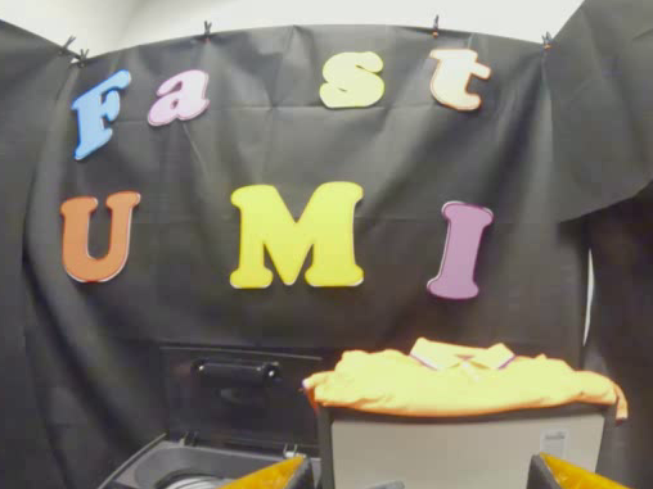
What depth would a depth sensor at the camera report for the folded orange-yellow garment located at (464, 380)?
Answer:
Around 491 mm
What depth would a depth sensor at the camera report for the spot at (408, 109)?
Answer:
Around 1137 mm
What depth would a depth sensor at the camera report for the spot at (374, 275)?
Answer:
Around 1071 mm
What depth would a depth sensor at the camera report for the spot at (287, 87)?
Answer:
Around 1183 mm
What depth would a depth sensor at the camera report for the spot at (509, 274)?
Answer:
Around 1005 mm
